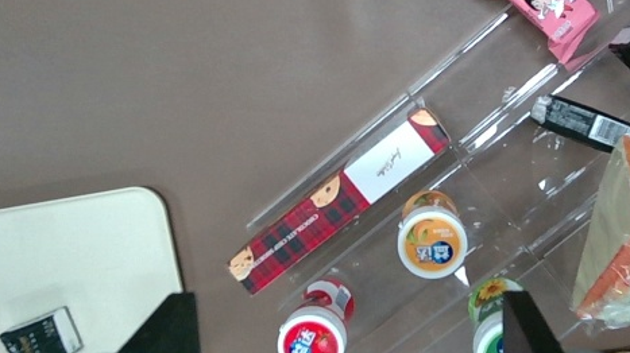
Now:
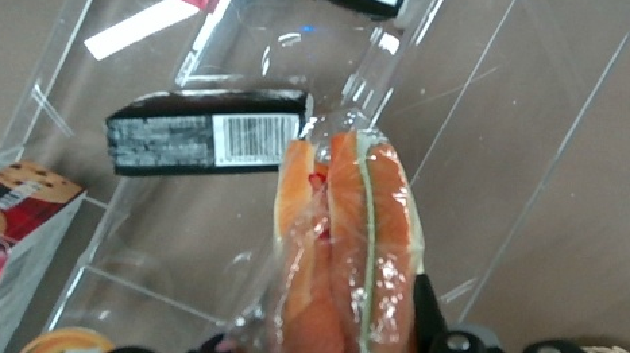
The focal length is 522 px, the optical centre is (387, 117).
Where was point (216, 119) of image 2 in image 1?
[598, 116]
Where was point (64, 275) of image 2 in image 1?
hidden
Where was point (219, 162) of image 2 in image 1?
[590, 136]
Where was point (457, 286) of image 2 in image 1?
hidden
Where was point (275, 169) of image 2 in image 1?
[612, 149]
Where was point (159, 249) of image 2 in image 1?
[452, 180]
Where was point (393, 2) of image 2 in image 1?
out of view
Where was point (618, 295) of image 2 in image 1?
out of view
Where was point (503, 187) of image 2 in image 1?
out of view
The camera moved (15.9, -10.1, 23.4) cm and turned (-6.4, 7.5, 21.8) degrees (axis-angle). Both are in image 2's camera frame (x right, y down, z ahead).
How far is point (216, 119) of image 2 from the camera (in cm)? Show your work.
Match in image 1: (598, 116)
Lens distortion: small
Corrected for the turn = (598, 116) rotated by (6.4, -7.5, -21.8) degrees = (500, -4)
Parallax in x = 500 − 216 = 284 px
Pixels from centre = 500 − 387 = 113 px
Depth = (focal length × move right − pixels from centre × move ahead) / parallax = (522 × 15.9 − 113 × 23.4) / 284 = (8299.8 − 2644.2) / 284 = 5655.6 / 284 = 19.9 cm
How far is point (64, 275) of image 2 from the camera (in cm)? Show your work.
Match in image 1: hidden, so can't triangulate
Estimated depth ≈ 33.7 cm
